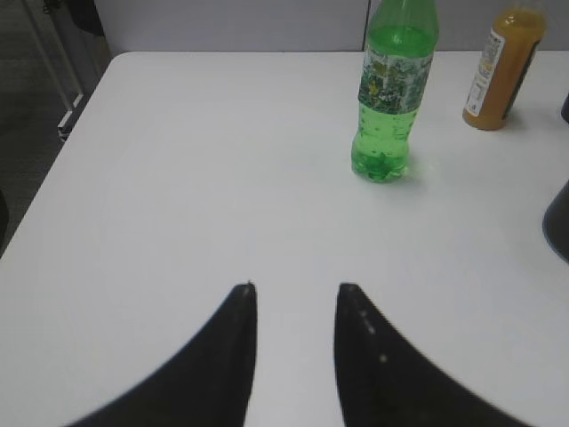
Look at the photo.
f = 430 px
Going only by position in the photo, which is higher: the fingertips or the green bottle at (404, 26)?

The green bottle at (404, 26) is higher in the photo.

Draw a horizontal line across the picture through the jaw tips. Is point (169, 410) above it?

No.

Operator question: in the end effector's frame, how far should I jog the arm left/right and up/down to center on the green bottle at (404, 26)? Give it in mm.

Move the gripper 96 millimeters right and 81 millimeters up.

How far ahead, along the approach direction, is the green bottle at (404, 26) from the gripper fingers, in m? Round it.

0.30 meters.

